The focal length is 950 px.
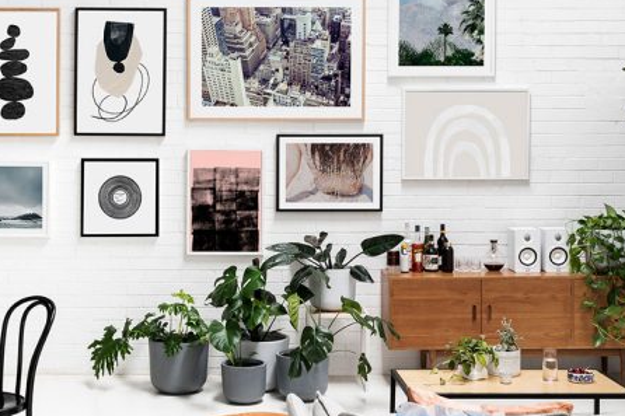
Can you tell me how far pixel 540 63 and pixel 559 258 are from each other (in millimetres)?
1422

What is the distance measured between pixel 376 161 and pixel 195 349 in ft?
6.18

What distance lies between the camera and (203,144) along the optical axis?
6864 millimetres

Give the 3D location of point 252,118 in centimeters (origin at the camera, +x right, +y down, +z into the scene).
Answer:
(-43, -65, 684)

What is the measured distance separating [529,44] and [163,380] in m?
3.53

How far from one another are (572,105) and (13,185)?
4.09 metres

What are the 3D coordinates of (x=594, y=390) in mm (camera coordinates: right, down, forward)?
(1491, 962, 5094)

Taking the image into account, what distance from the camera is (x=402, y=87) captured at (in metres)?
6.92

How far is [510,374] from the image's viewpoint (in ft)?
17.3

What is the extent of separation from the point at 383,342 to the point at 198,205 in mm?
1683

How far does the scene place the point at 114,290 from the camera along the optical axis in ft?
22.4

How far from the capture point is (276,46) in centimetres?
684

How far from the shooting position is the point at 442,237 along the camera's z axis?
682 cm

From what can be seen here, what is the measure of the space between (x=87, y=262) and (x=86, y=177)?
0.62 metres

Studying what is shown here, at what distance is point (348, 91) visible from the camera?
689 centimetres

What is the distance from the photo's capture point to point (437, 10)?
22.7 feet

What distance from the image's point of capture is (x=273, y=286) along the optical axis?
692 centimetres

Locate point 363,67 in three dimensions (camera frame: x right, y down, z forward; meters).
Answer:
(0.37, -1.02, 6.90)
